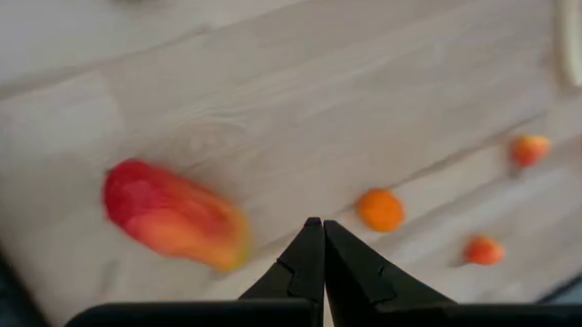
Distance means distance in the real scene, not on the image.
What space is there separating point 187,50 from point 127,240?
0.162 m

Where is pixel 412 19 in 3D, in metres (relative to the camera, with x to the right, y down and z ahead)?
(0.116, -0.136, 0.315)

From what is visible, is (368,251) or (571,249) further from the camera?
(571,249)

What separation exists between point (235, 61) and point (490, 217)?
0.331 metres

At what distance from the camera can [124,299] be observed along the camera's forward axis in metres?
0.273

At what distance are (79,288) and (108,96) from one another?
0.157 metres

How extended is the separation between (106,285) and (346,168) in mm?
234

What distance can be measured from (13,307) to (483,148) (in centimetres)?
45.1

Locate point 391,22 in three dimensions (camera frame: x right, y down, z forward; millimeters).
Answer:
(94, -131, 309)

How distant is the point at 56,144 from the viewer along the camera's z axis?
0.800 feet

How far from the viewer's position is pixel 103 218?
26.0 centimetres

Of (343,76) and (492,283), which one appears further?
(492,283)

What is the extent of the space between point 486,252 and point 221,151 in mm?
305

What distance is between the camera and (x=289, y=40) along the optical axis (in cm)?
28.4

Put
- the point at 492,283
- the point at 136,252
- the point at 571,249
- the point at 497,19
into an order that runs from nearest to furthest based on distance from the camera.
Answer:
the point at 136,252
the point at 497,19
the point at 492,283
the point at 571,249

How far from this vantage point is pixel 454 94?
0.341m

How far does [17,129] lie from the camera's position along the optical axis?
0.772 ft

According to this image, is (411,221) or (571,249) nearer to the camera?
(411,221)

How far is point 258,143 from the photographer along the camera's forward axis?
0.947 feet

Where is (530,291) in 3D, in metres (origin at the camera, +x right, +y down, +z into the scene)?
(0.310, 0.166, 0.417)

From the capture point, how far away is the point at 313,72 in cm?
29.4

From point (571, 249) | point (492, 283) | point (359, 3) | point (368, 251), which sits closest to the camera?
point (368, 251)

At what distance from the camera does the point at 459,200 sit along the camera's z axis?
0.362 metres
